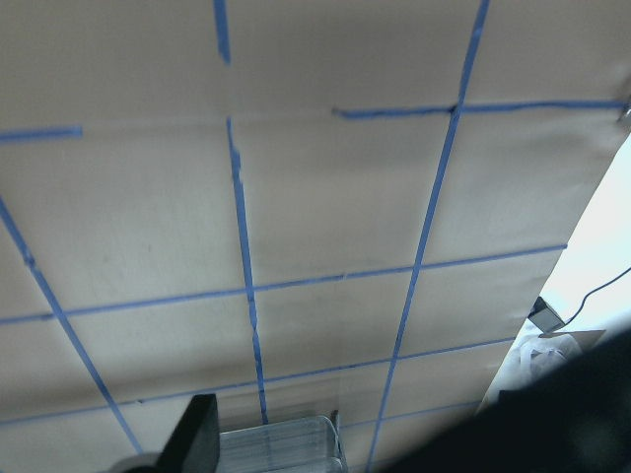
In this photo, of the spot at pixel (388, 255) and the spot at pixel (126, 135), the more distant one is the spot at pixel (388, 255).
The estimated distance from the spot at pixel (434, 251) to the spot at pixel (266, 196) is 24.4 centimetres.
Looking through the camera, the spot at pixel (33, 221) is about 44.6 centimetres away.
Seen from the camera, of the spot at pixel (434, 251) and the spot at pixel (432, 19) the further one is the spot at pixel (434, 251).
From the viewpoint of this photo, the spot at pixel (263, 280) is 56.5 centimetres away.
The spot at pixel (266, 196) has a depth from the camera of 48.7 centimetres.
